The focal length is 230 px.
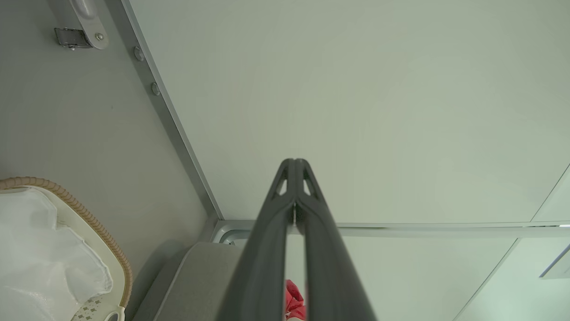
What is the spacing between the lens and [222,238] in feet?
3.145

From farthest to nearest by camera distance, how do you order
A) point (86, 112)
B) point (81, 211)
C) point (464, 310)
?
1. point (464, 310)
2. point (86, 112)
3. point (81, 211)

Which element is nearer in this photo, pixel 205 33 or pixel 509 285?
pixel 205 33

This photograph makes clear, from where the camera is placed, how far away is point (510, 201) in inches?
26.81

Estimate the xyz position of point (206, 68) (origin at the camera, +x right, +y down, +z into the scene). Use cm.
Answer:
(-20.0, -23.8, 57.7)

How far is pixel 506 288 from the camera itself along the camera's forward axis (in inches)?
37.00

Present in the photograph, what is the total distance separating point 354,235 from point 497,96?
63.4cm

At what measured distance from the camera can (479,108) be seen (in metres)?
0.525

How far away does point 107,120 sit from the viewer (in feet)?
1.763

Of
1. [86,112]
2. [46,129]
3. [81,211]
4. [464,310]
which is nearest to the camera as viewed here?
[81,211]

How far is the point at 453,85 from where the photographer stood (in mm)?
505

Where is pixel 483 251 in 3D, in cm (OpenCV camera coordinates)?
(76.2, 35.0, 84.0)

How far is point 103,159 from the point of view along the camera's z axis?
52.5cm

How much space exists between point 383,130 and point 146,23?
65.6 centimetres

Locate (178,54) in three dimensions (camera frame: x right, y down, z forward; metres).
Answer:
(-0.268, -0.269, 0.562)

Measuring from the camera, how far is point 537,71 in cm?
45.3

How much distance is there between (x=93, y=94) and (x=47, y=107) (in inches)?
4.10

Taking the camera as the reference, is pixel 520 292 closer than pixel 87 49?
No

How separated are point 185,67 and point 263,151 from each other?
314 millimetres

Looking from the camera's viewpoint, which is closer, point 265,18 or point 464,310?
point 265,18

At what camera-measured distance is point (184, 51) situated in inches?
21.96

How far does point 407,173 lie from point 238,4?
2.092ft

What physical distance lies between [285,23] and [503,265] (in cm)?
117.2
